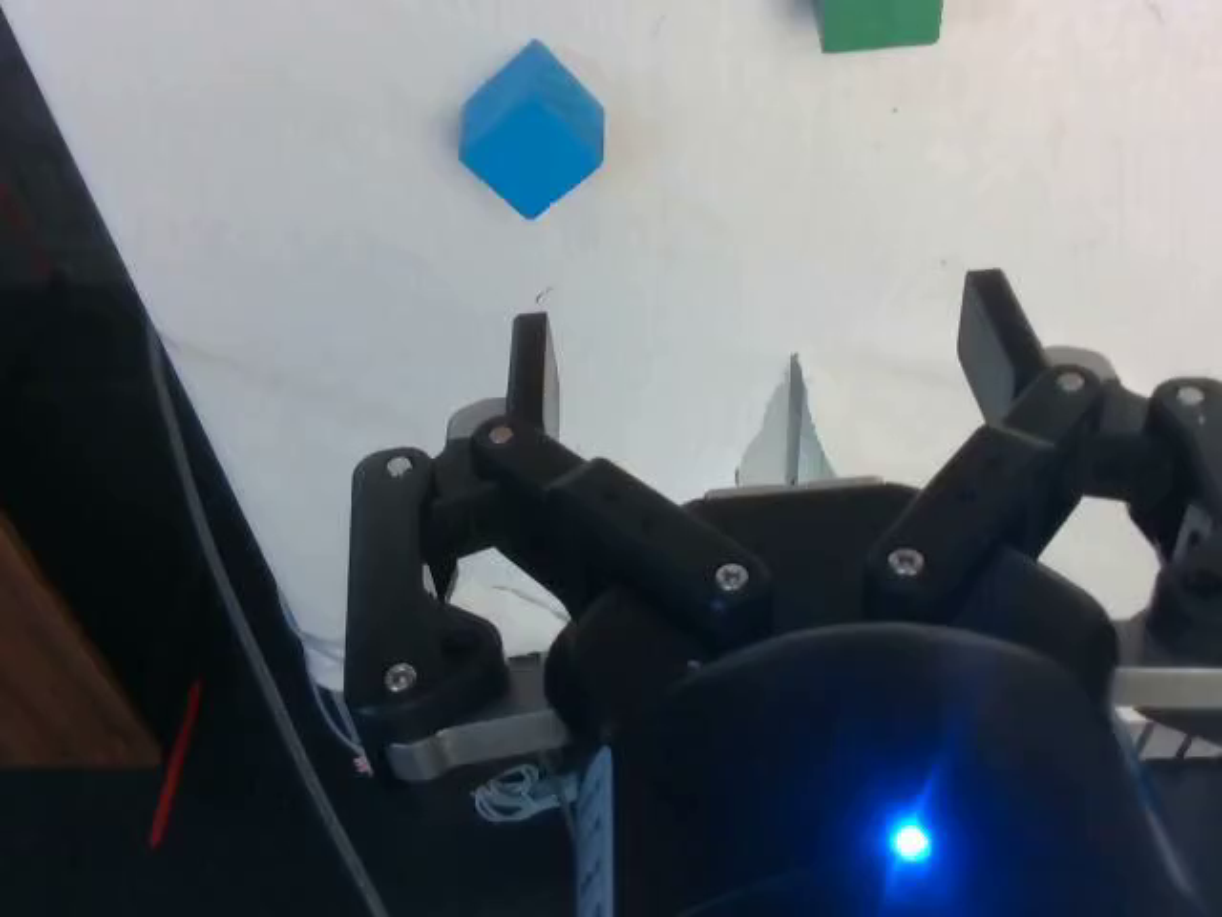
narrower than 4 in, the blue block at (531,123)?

Yes.

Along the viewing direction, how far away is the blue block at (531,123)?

20.9 in.

